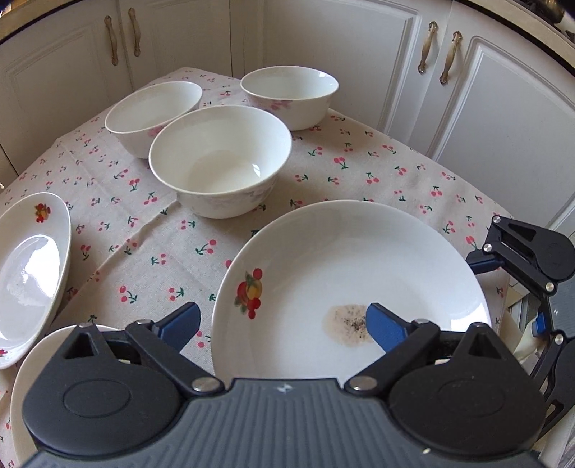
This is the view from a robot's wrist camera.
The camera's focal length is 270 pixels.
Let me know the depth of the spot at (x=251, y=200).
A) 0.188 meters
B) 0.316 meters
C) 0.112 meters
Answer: A
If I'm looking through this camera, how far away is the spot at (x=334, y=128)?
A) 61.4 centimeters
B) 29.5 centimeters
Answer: B
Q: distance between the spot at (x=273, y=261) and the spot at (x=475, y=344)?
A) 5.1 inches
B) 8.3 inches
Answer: A
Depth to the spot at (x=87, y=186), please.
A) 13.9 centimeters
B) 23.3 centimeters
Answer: B
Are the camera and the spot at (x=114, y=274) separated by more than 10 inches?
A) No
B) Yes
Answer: A
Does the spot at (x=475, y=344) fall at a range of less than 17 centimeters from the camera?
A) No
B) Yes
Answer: B
